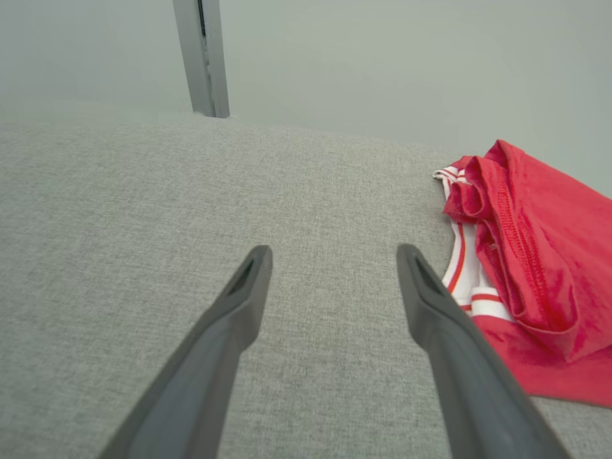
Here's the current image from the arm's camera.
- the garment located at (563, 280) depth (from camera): 147 millimeters.
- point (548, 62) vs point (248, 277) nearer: Point (248, 277).
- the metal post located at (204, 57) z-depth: 573 millimeters.
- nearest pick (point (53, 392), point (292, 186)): Point (53, 392).
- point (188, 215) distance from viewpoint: 206 millimeters.
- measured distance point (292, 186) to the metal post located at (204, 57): 467 millimeters.
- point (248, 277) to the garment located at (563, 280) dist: 154 millimeters.
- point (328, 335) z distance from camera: 153 millimeters.
